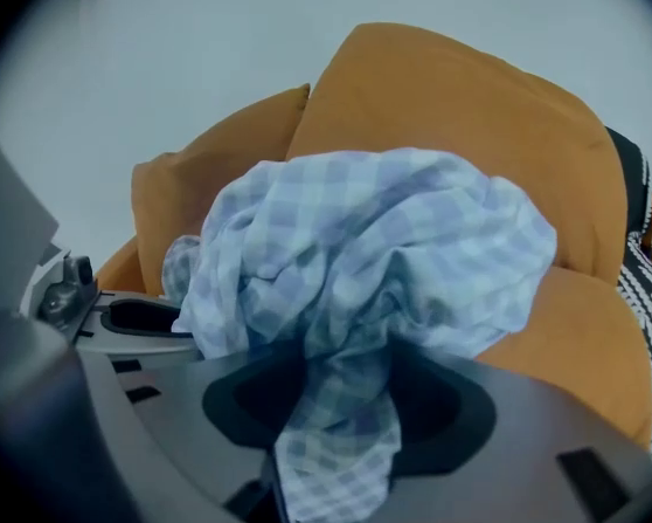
**What's the z-distance of the spot at (195, 227) from the camera?**
0.285m.

**Checking: how far is the shirt at (377, 250) from my camera right now?**
0.081m.

**From this vantage point, how far off is the spot at (413, 102)?**
0.121m.

**For this photo, is the spot at (452, 328) or the spot at (340, 136) closer to the camera?**
The spot at (452, 328).

**Is the spot at (326, 121) farther from the camera than the spot at (286, 221)? Return a boolean.**
True

**Looking at this photo, what's the depth of the spot at (360, 172)?**
0.086m.

